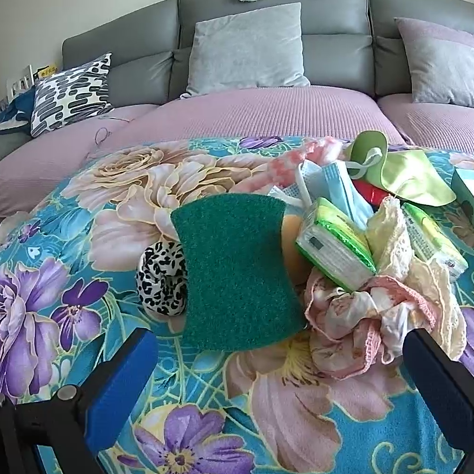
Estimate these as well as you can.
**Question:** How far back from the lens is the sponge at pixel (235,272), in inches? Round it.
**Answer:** 7 in

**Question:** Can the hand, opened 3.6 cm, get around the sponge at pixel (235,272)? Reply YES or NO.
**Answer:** NO

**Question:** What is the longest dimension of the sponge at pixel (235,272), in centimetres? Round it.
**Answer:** 10 cm

